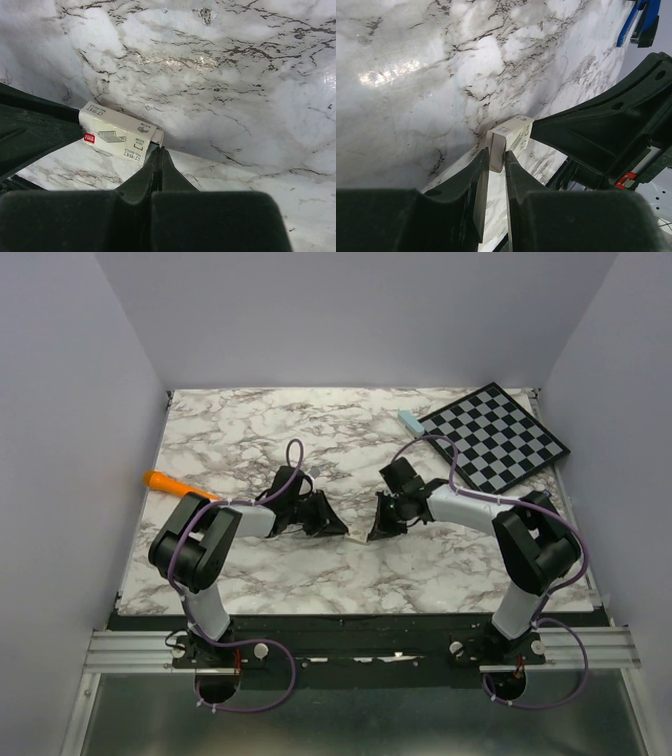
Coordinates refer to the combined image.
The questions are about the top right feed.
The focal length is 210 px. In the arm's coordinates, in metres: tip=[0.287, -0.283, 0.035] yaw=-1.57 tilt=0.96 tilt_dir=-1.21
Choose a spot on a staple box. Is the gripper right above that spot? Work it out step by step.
Staple box: at (511, 131)
Spot straight below the gripper: (476, 144)
Error right in the image ≈ 0.020 m
Error up in the image ≈ 0.008 m
Image right, in the arm's axes = (cos(yaw), sin(yaw)) = (cos(-1.57), sin(-1.57)) = (0.001, -1.000)
Image up, in the arm's axes = (-sin(yaw), cos(yaw)) = (1.000, 0.001)
Move = error right * image right + error up * image up = 0.020 * (0.001, -1.000) + 0.008 * (1.000, 0.001) = (0.008, -0.020) m
Goal = tip + move = (0.287, -0.283) + (0.008, -0.020) = (0.295, -0.303) m
Length of the move = sqrt(0.008^2 + (-0.020)^2) = 0.022 m
Lined up (within 0.02 m)? 0.022 >= 0.02, so no
